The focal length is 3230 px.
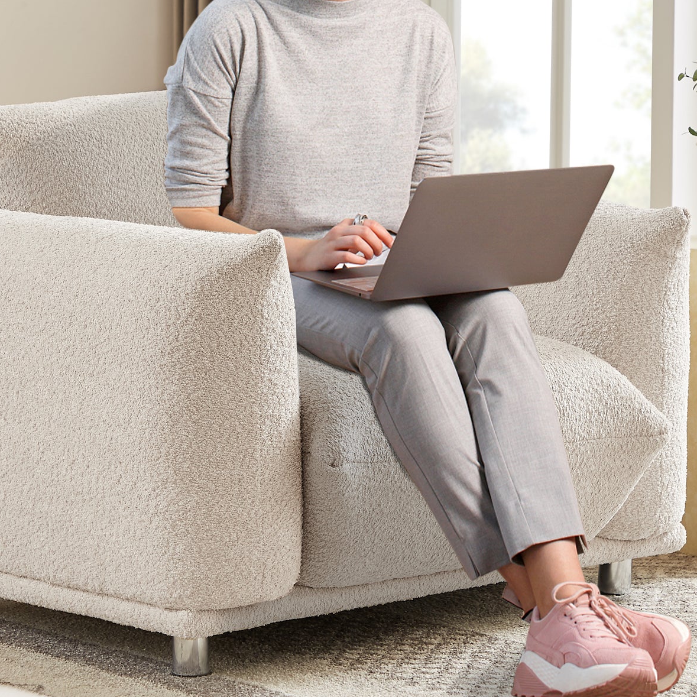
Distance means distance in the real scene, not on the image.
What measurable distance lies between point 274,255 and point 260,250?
0.09 ft

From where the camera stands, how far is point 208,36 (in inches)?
171

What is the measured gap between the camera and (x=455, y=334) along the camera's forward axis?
4.07 meters

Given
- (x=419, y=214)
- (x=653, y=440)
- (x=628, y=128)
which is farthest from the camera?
(x=628, y=128)

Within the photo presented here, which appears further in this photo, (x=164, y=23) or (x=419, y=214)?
(x=164, y=23)

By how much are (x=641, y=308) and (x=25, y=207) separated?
893 millimetres

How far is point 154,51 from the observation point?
312 inches

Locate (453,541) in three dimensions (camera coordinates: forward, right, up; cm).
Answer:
(388, 13, -23)

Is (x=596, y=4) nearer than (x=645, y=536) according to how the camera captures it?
No

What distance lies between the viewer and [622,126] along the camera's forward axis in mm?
6985

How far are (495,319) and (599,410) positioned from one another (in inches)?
12.9

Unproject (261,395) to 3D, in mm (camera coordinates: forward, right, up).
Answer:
(3861, -105, -56)

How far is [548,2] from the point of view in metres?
7.17

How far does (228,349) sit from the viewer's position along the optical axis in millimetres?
3823

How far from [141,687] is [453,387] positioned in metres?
0.52

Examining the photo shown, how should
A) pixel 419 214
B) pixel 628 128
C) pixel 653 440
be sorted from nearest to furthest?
pixel 419 214, pixel 653 440, pixel 628 128

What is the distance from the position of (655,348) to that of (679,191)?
195 centimetres

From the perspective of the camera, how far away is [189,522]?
12.6 ft

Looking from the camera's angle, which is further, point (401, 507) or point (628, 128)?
point (628, 128)

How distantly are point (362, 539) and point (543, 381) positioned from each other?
301mm

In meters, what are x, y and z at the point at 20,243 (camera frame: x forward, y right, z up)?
(4.17, -0.42, 0.14)

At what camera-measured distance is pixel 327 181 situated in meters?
4.43

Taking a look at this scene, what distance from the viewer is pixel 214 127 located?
4.34 m
